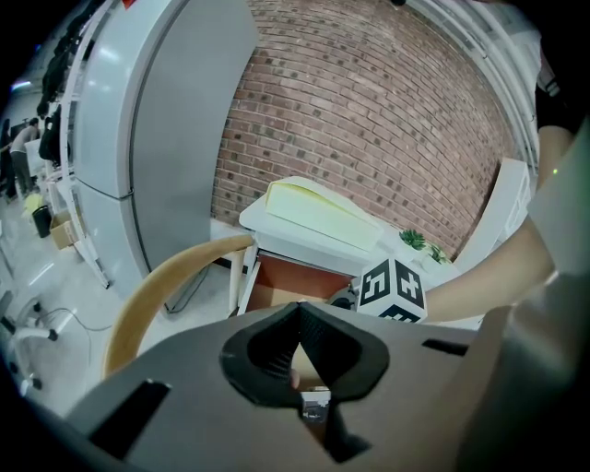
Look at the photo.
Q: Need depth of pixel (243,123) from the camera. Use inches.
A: Pixel (243,123) is at a depth of 24.5 inches.
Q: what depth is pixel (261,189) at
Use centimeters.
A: Seen from the camera, pixel (261,189) lies at a depth of 80.1 centimeters.
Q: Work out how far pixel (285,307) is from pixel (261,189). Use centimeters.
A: A straight line from pixel (285,307) to pixel (261,189) would be 80.3 centimeters long.
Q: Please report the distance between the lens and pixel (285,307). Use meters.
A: From the lens, pixel (285,307) is about 0.098 meters away.
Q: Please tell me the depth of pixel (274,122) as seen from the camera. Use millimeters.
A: In this image, the depth of pixel (274,122) is roughly 624 millimeters.
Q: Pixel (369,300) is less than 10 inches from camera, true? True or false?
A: True
